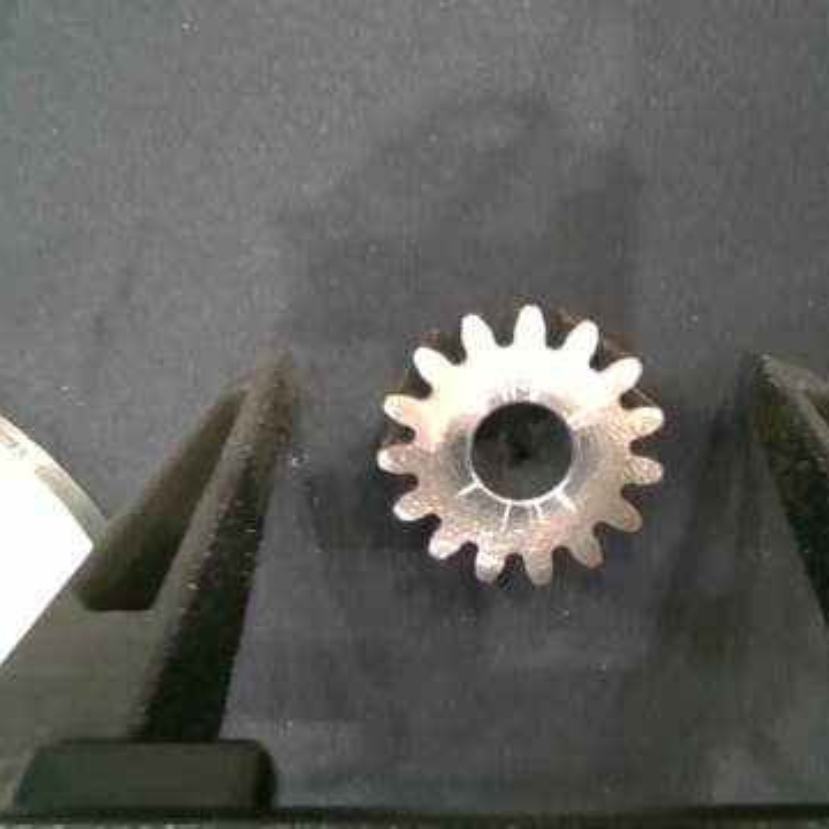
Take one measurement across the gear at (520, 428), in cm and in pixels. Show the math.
Actual size: about 3.6 cm
Opposite edges: (520, 314), (520, 553)
Size in pixels = 553 - 314 = 239 px
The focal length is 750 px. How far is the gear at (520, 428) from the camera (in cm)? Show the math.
Distance from the camera = focal length * actual size / size in pixels = 750 * 3.6 / 239 = 11.3 cm
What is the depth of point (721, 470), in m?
0.134
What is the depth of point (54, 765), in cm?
6.1
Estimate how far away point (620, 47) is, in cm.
11.9
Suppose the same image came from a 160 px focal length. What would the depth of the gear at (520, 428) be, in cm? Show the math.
Distance from the camera = focal length * actual size / size in pixels = 160 * 3.6 / 239 = 2.4 cm
